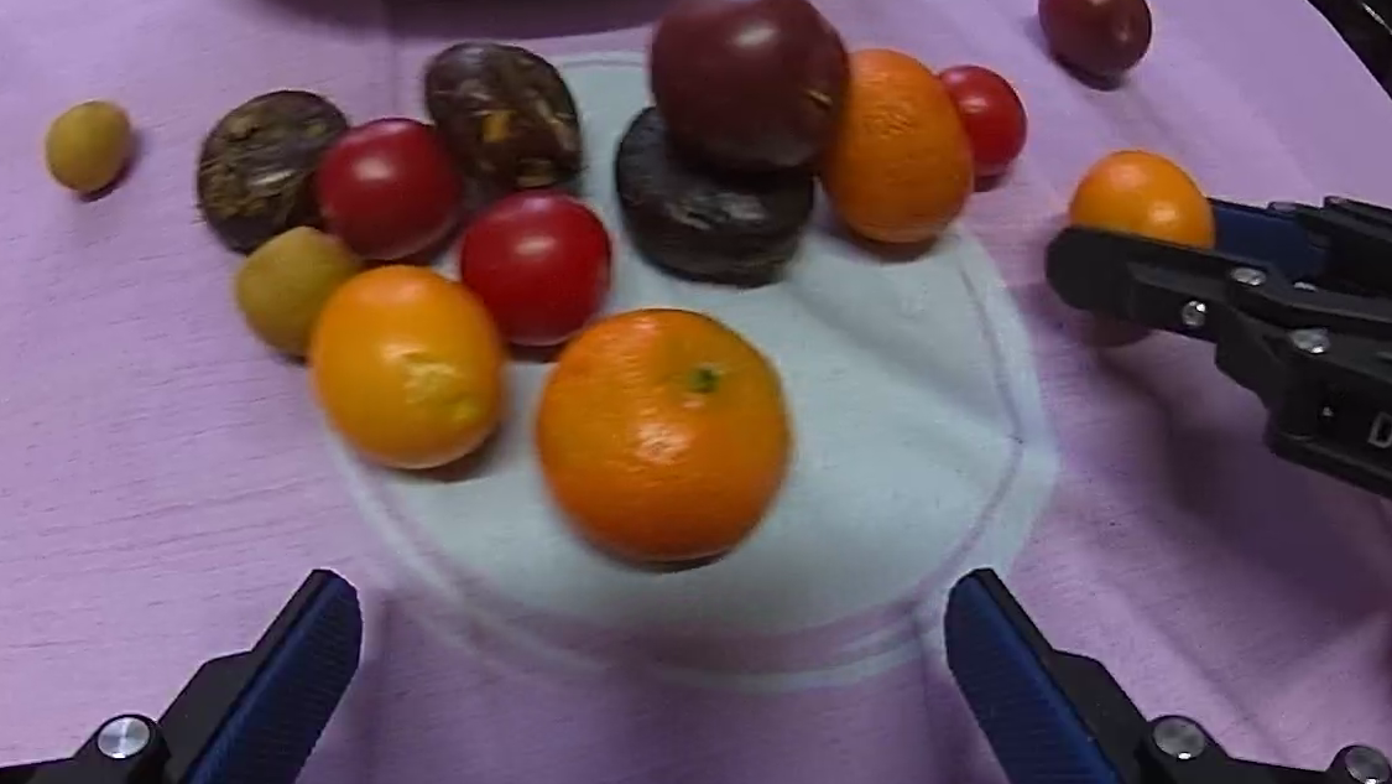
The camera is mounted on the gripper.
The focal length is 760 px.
The physical width of the rough orange comes out to 4.1 centimeters.
Seen from the camera, the small yellow fruit lies at a depth of 15.8 centimeters.
